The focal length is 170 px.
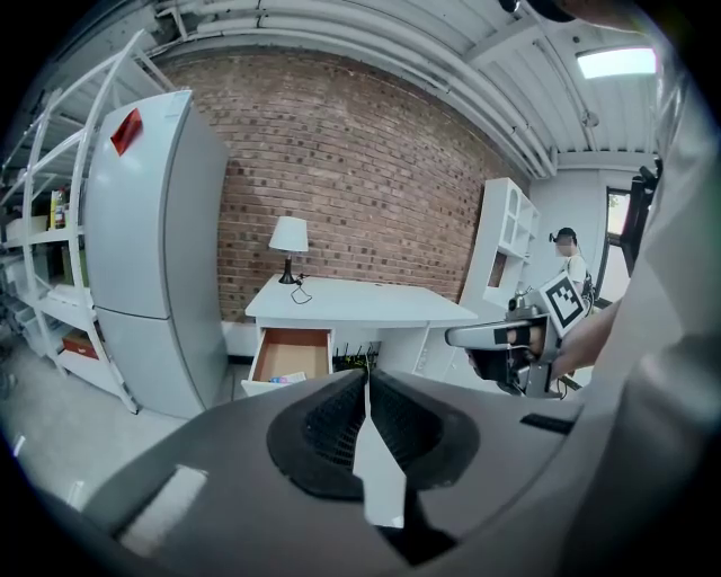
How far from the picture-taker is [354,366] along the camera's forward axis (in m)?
1.378

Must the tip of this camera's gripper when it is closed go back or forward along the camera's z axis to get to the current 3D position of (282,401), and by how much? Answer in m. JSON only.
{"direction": "back", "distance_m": 0.052}

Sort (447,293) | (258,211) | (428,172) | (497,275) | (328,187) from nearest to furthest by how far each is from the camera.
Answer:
(258,211) < (328,187) < (428,172) < (447,293) < (497,275)

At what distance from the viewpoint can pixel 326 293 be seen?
2.958ft

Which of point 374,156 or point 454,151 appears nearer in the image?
point 374,156

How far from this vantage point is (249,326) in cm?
112.3

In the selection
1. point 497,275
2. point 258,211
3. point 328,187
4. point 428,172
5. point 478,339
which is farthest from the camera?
point 497,275

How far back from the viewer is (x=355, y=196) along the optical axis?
1.129 m

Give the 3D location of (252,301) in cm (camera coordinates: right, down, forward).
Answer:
(-45.9, 6.6, 63.7)

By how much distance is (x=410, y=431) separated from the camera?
0.215 feet

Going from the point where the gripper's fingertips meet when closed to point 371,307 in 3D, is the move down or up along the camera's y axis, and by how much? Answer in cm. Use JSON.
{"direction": "down", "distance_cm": 5.3}

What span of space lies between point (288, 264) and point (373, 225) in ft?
2.194

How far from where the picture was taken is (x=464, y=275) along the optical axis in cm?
171.4

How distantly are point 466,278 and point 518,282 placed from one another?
0.811 m

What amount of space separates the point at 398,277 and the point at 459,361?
1041 millimetres

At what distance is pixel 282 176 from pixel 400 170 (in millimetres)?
869

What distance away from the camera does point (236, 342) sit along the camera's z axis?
3.575ft

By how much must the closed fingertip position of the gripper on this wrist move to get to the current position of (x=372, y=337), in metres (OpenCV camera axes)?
(0.067, 0.381, 1.280)

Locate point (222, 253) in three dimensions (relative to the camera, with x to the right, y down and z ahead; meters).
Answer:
(-0.940, -0.219, 0.940)

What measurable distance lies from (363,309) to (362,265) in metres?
0.568

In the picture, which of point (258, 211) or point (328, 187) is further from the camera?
point (328, 187)

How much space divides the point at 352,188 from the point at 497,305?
1560 mm

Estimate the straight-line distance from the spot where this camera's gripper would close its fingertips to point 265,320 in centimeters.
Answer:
66.2

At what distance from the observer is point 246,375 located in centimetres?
104.9

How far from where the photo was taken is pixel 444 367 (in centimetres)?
113.2

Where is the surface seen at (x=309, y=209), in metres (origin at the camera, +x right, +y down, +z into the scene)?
(-0.361, -0.513, 1.055)

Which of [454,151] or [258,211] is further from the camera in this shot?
[454,151]
